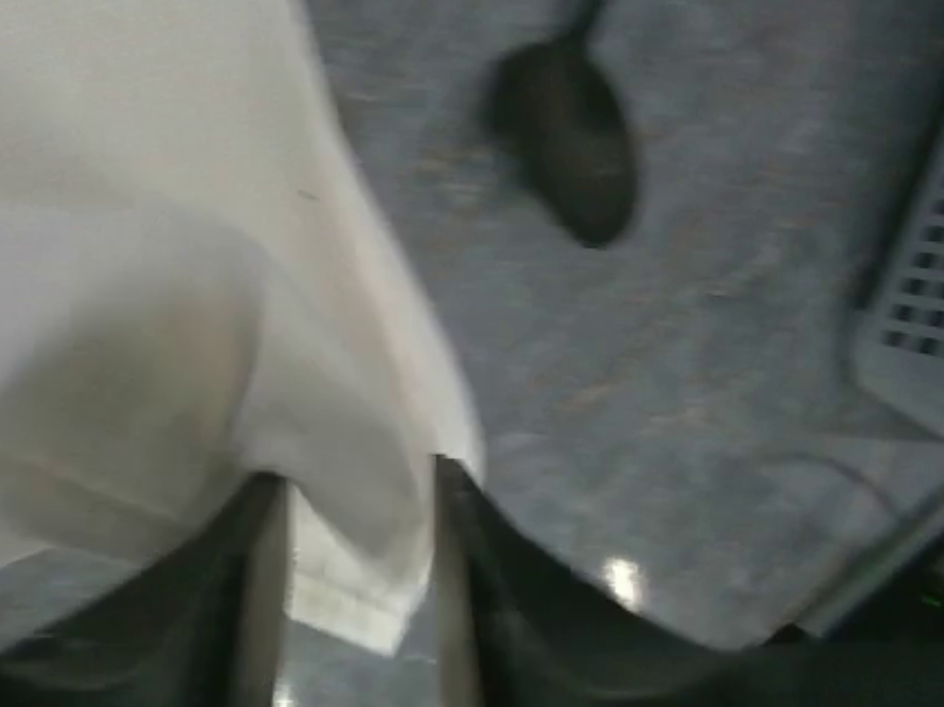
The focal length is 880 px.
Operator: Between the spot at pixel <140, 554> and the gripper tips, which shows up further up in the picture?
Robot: The gripper tips.
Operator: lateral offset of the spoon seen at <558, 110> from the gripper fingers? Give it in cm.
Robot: Right: 5.1 cm.
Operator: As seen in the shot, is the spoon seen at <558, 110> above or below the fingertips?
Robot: Above.
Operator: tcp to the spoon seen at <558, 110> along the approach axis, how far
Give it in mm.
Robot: 114 mm.
